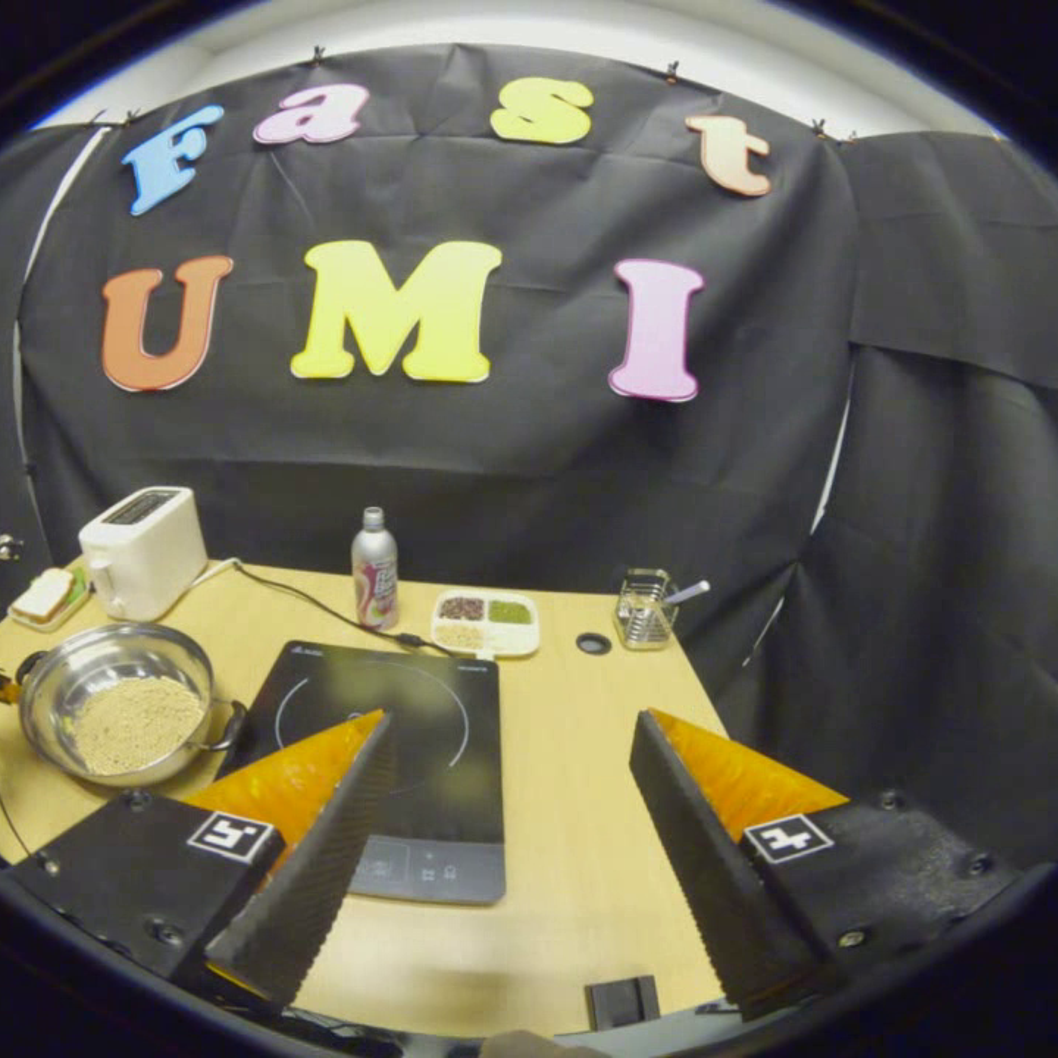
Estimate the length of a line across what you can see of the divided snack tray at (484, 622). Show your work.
Real size ≈ 15.8 cm
Edges: (431, 623), (538, 623)
Apparent size = 538 − 431 = 107 px
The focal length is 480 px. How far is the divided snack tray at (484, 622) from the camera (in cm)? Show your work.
Depth = focal length × real size ÷ apparent size = 480 × 15.8 ÷ 107 = 70.9 cm
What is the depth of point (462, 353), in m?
0.752
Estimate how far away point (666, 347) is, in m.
0.729
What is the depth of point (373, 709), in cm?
46.6
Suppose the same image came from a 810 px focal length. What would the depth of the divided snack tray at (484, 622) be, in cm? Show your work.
Depth = focal length × real size ÷ apparent size = 810 × 15.8 ÷ 107 = 119.6 cm
